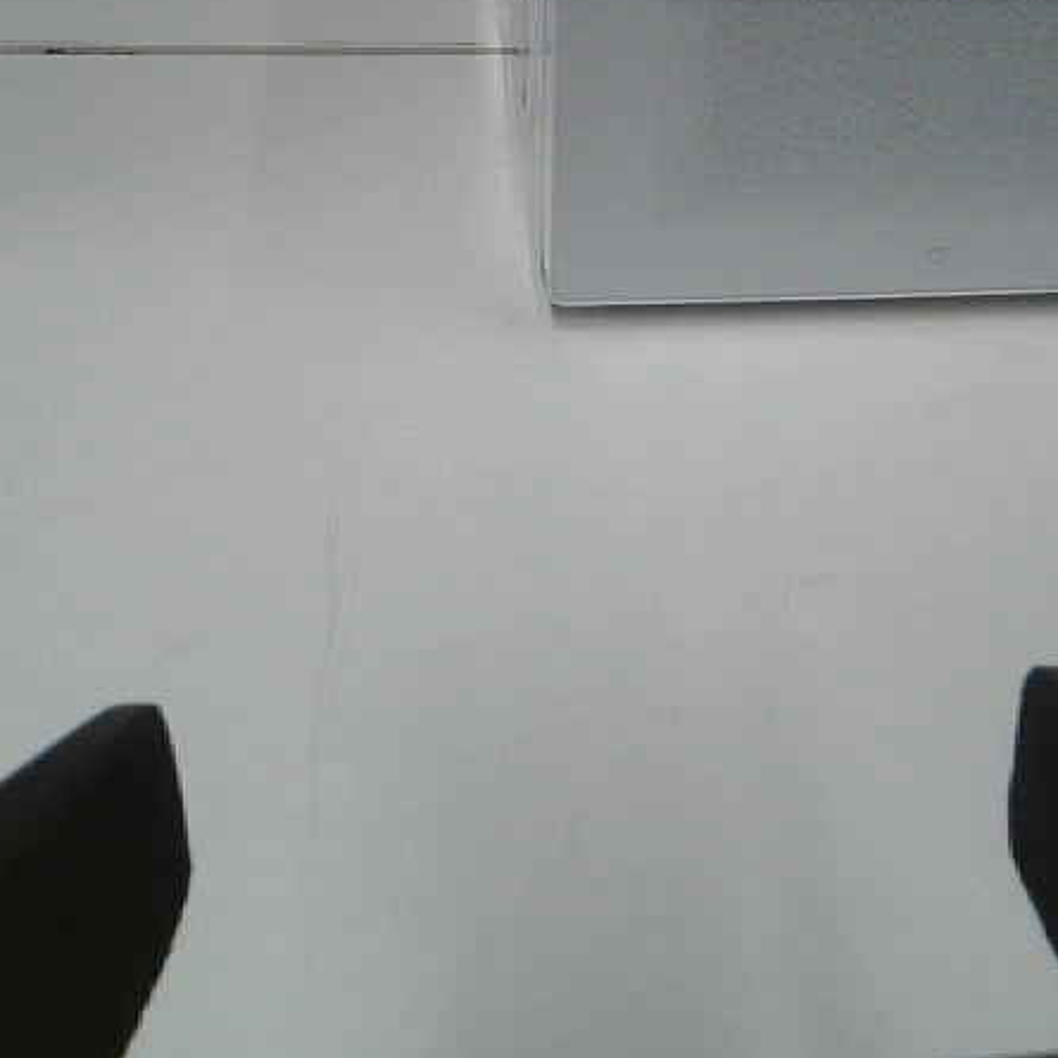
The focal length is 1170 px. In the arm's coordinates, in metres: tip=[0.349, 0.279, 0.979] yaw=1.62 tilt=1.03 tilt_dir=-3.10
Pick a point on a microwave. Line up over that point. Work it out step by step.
Microwave: pixel (942, 131)
Going straight down, the gripper lands: below the image
Offset right in the image ≈ 0.144 m
Offset up in the image ≈ 0.359 m
Image right, in the arm's axes = (cos(yaw), sin(yaw)) = (cos(1.62), sin(1.62)) = (-0.049, 0.999)
Image up, in the arm's axes = (-sin(yaw), cos(yaw)) = (-0.999, -0.049)
Move = offset right × image right + offset up × image up = 0.144 × (-0.049, 0.999) + 0.359 × (-0.999, -0.049) = (-0.366, 0.126) m
Target = tip + move = (0.349, 0.279) + (-0.366, 0.126) = (-0.017, 0.405) m
Distance to move = √((-0.366)² + 0.126²) = 0.387 m
Lined up before the move (within 0.02 m)? 0.387 ≥ 0.02, so no
